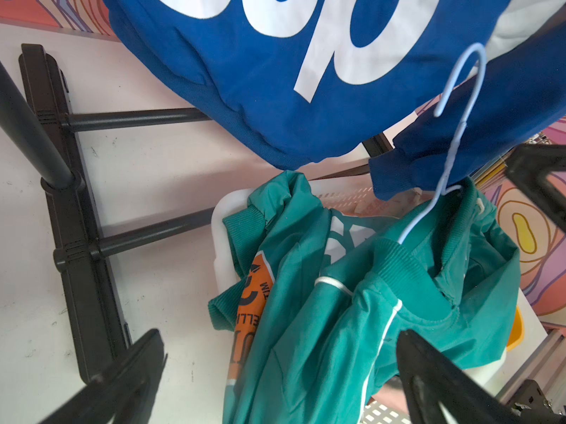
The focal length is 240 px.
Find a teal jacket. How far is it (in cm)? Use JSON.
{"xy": [359, 287], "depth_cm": 14.5}
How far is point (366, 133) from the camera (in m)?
0.234
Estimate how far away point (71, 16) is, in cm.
38.0
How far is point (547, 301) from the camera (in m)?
0.562
